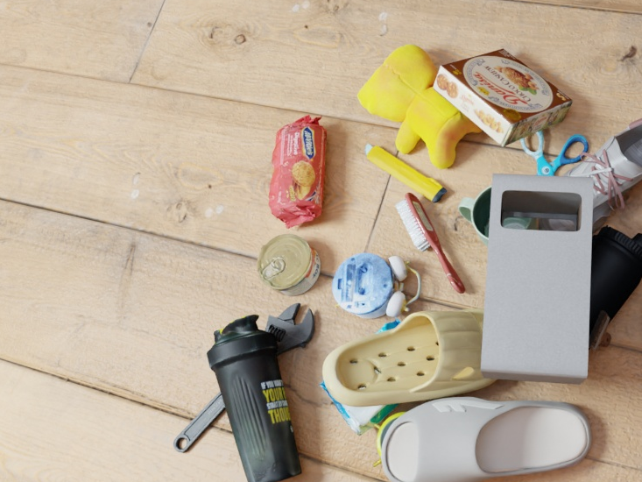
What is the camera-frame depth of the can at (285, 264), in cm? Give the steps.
Edges: (257, 264), (320, 264)
Actual size across the view ≈ 9.2 cm
Size in pixels = 320 - 257 = 63 px
Focal length ≈ 800 px
Distance = focal length · actual size / size in pixels = 800 · 9.2 / 63 = 116.8 cm
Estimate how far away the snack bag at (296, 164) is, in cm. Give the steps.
Edges: (301, 117), (295, 227)
Actual size across the view ≈ 16.5 cm
Size in pixels = √((301 - 295)² + (227 - 117)²) = 110 px
Distance = focal length · actual size / size in pixels = 800 · 16.5 / 110 = 120.0 cm
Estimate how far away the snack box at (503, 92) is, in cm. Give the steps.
Edges: (433, 84), (572, 102)
Actual size across the view ≈ 19.9 cm
Size in pixels = √((572 - 433)² + (102 - 84)²) = 140 px
Distance = focal length · actual size / size in pixels = 800 · 19.9 / 140 = 113.7 cm
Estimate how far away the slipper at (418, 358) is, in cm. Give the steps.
Edges: (322, 372), (482, 344)
Actual size across the view ≈ 20.5 cm
Size in pixels = √((482 - 322)² + (372 - 344)²) = 162 px
Distance = focal length · actual size / size in pixels = 800 · 20.5 / 162 = 101.2 cm
